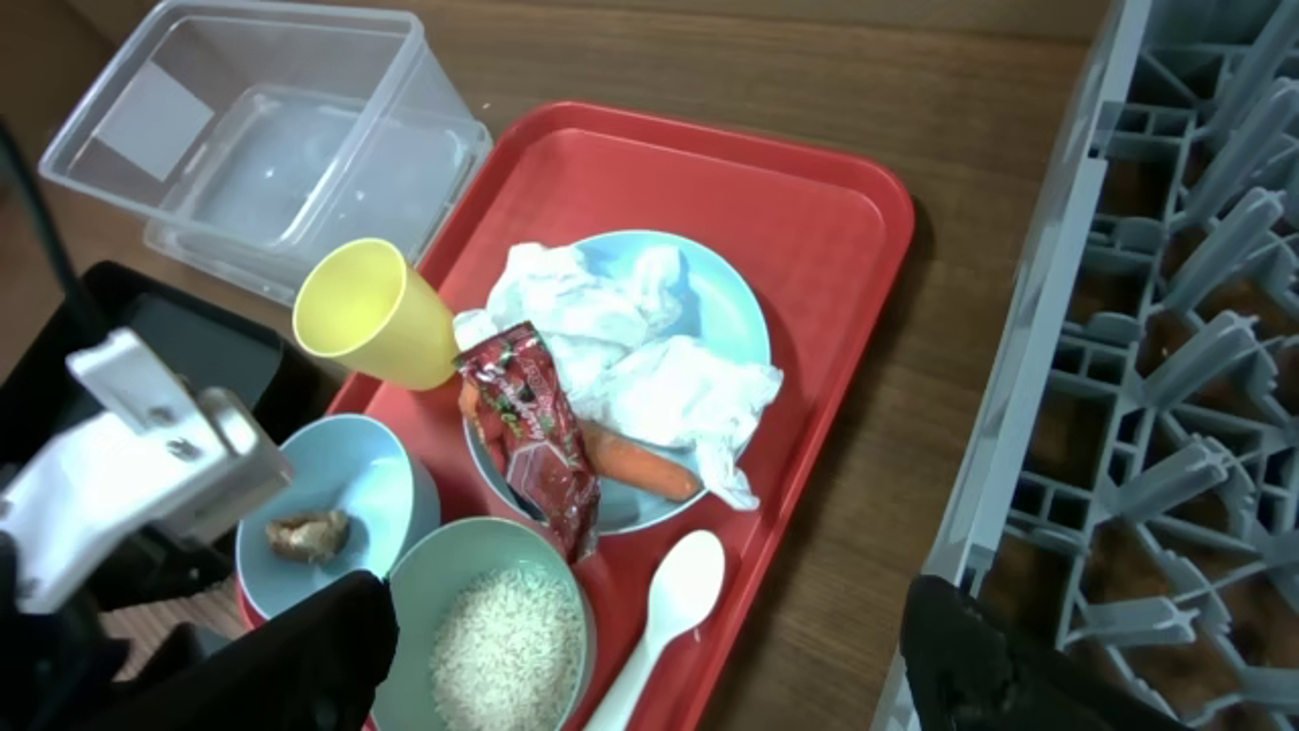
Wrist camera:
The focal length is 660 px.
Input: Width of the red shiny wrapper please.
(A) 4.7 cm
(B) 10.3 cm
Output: A
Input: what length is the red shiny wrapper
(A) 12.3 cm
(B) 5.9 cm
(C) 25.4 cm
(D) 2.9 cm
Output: A
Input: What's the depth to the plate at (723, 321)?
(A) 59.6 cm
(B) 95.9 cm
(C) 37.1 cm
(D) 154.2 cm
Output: C
